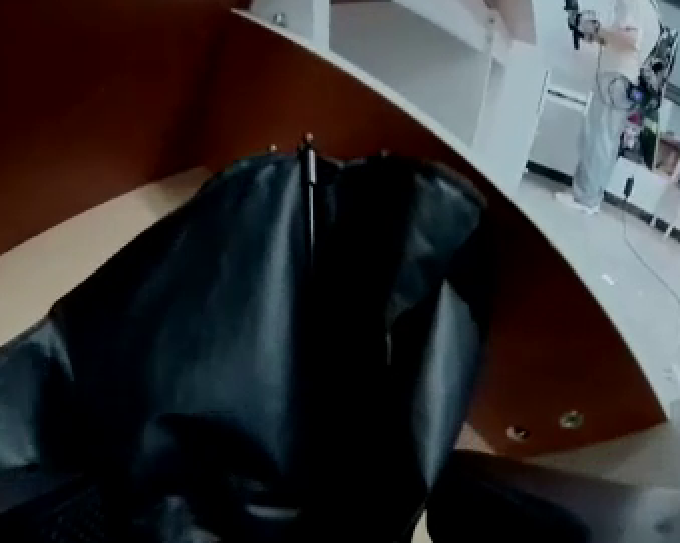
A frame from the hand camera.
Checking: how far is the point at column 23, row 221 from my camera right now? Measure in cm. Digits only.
10.3

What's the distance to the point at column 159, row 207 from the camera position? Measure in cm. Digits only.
15.1

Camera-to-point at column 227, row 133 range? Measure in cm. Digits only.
15.6

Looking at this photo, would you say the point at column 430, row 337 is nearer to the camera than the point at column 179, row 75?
Yes.

